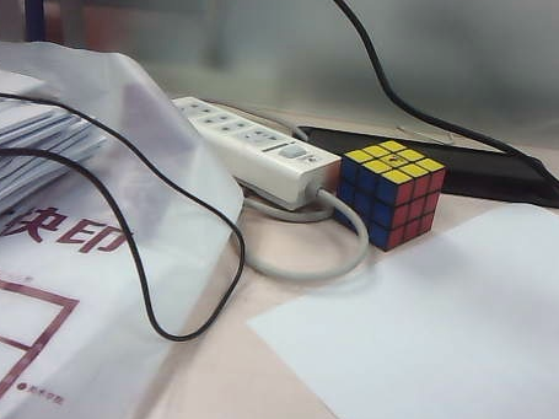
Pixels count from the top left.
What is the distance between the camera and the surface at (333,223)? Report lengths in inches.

17.4 inches

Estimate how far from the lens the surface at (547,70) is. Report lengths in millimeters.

575 millimeters

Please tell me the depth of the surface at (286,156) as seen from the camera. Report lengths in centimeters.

43.8 centimeters

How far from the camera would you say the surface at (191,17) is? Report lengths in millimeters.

608 millimeters

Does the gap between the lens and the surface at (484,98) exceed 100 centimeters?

No

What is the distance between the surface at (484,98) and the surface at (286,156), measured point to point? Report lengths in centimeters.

28.7 centimeters

